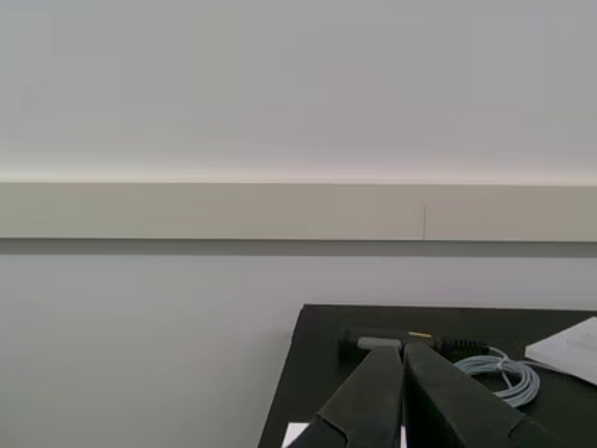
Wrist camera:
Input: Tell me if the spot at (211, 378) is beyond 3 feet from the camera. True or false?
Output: true
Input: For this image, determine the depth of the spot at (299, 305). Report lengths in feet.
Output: ~4 feet
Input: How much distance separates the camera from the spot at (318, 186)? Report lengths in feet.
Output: ~4 feet
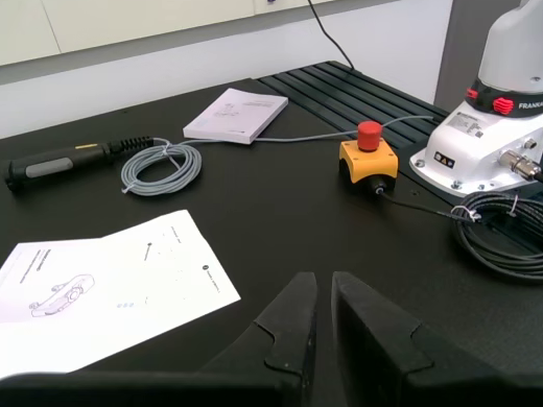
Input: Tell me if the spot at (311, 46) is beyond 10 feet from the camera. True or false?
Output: false
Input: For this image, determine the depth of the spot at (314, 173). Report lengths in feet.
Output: ~2 feet
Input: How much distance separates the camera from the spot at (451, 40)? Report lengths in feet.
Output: ~5 feet
